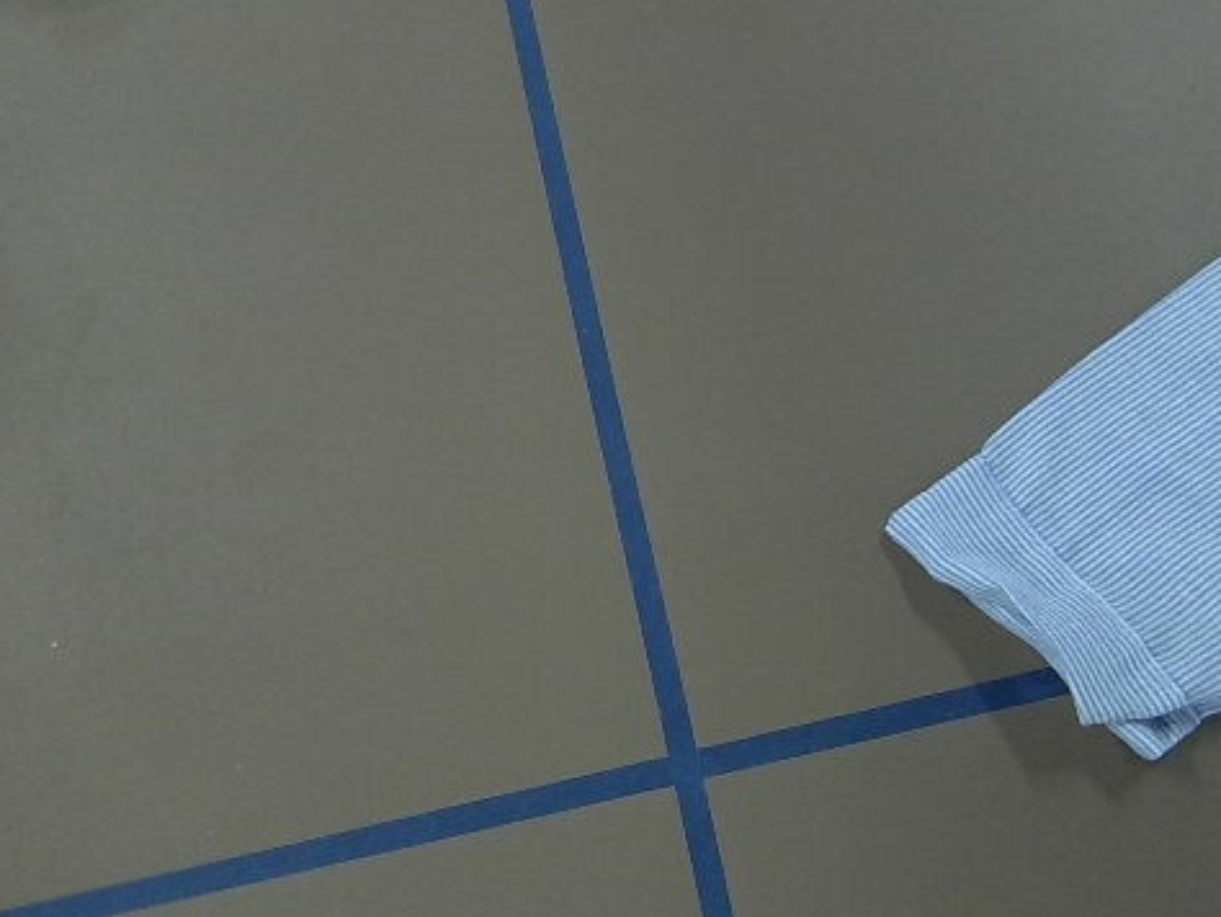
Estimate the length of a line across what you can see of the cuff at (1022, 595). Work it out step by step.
True size: about 11.2 cm
Edge pixels: (930, 489), (1160, 753)
Size in pixels = sqrt((1160 - 930)^2 + (753 - 489)^2) = 350 px
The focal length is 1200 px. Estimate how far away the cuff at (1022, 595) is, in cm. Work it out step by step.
Distance from the camera = focal length * true size / size in pixels = 1200 * 11.2 / 350 = 38.4 cm
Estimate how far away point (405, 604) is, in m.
0.43
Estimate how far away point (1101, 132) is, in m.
0.45
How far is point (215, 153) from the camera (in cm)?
48.7
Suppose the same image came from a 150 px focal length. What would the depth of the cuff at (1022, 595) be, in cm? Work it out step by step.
Distance from the camera = focal length * true size / size in pixels = 150 * 11.2 / 350 = 4.8 cm
